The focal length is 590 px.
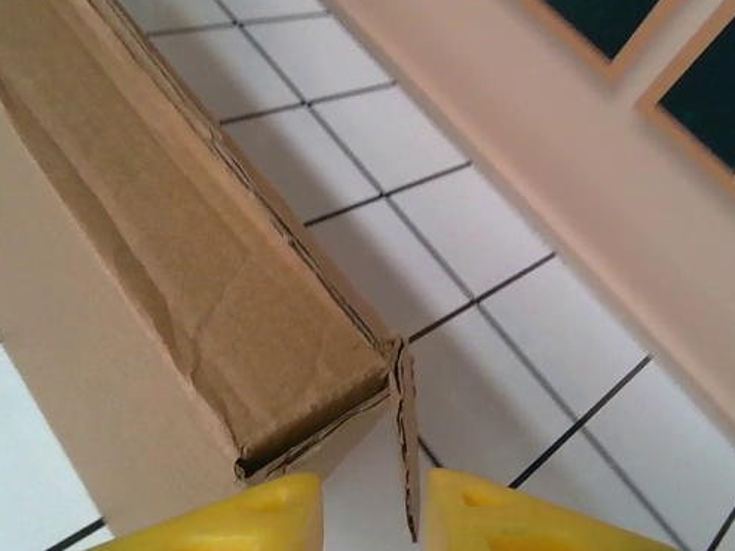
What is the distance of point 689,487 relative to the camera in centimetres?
36.1

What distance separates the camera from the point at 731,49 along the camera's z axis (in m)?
0.357

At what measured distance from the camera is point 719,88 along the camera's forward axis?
0.368 metres

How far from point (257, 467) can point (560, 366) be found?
0.976 ft

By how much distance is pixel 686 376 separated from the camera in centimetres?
42.1

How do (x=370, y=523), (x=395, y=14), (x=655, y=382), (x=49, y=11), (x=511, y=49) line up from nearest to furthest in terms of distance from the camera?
(x=49, y=11) → (x=370, y=523) → (x=655, y=382) → (x=511, y=49) → (x=395, y=14)

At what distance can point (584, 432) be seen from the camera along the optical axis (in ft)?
1.175

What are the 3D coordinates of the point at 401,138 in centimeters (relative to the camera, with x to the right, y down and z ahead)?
(2.7, -10.8, 46.6)

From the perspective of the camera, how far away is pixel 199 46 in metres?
0.446

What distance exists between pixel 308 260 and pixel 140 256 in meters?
0.041

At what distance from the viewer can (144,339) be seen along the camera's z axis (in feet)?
0.443

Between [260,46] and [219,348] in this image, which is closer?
[219,348]

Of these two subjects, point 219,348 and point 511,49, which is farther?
point 511,49

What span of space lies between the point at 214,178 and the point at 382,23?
449 mm

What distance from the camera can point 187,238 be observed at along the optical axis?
5.70 inches

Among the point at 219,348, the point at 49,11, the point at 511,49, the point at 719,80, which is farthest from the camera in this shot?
the point at 511,49

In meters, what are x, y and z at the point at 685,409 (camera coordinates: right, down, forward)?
(0.218, 0.092, 0.400)

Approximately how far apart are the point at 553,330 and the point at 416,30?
11.65 inches

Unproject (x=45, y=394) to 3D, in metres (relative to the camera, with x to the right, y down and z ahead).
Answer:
(-0.135, 0.050, 0.241)

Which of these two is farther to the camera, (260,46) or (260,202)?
(260,46)

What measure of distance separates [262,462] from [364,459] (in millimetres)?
182

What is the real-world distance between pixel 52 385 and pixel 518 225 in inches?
13.41

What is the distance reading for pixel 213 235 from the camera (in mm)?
146
